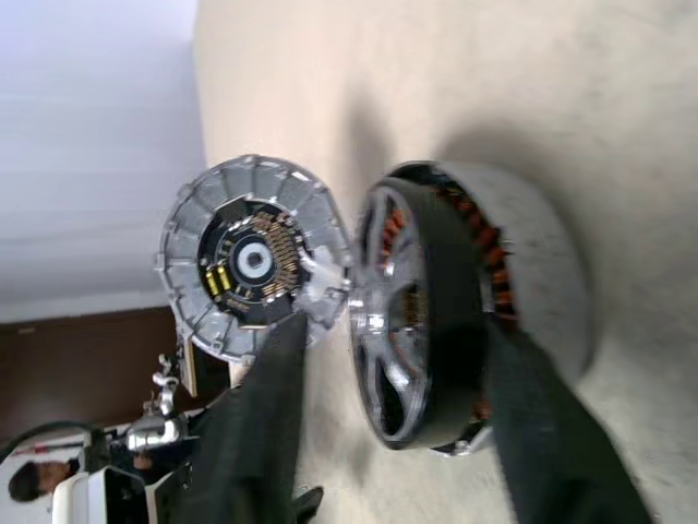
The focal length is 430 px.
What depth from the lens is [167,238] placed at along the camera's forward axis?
173 millimetres

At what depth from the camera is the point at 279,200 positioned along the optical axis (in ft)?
0.58

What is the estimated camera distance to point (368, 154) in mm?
208

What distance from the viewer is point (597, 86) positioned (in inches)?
4.01

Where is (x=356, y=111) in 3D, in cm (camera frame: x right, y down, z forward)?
(0.6, -7.5, 21.8)

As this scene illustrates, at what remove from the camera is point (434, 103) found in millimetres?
165

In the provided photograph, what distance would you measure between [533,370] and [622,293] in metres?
0.04

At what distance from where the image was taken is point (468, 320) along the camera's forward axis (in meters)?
0.10

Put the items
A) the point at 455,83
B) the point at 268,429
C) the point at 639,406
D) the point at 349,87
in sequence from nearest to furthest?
the point at 268,429 → the point at 639,406 → the point at 455,83 → the point at 349,87

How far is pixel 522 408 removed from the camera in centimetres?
7.2

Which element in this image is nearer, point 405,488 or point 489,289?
point 489,289

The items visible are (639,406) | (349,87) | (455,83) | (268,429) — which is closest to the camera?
(268,429)

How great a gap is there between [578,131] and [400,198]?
0.155 ft

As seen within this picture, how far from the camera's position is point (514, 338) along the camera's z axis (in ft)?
0.27

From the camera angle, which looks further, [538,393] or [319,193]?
[319,193]

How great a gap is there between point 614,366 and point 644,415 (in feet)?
0.04

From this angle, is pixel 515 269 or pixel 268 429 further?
pixel 515 269

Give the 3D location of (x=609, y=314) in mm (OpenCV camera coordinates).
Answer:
(63, 13, 101)

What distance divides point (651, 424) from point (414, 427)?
52 millimetres

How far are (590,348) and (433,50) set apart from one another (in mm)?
119

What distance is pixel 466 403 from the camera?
0.322ft

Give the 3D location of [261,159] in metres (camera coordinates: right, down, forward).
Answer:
(-0.034, -0.041, 0.176)

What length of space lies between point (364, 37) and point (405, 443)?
0.597ft
